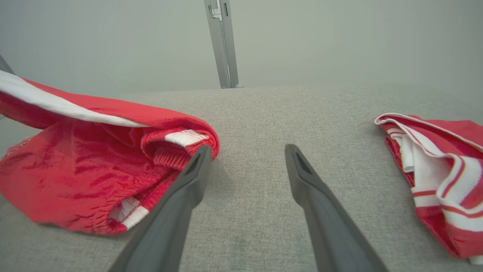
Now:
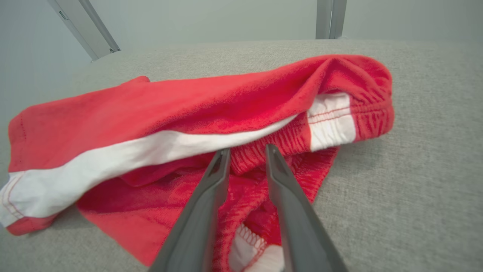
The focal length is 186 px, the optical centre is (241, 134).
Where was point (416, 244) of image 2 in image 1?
[215, 182]
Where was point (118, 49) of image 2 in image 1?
hidden
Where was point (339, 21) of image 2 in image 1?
[235, 74]
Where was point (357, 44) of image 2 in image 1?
[225, 91]
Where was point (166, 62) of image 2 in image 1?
hidden
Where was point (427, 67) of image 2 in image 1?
[253, 102]
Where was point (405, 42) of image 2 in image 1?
[251, 89]
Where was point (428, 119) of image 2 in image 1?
[239, 129]
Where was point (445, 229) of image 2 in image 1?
[229, 173]
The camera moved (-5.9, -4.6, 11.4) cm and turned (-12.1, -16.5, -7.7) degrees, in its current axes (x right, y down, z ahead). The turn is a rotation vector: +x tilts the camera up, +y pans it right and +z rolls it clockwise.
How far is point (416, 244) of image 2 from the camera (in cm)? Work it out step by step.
Match in image 1: (215, 182)
Lens distortion: too large to triangulate
Estimated depth ≈ 8.6 cm
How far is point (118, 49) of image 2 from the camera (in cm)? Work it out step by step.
Match in image 1: hidden, so can't triangulate
Estimated depth ≈ 95.6 cm
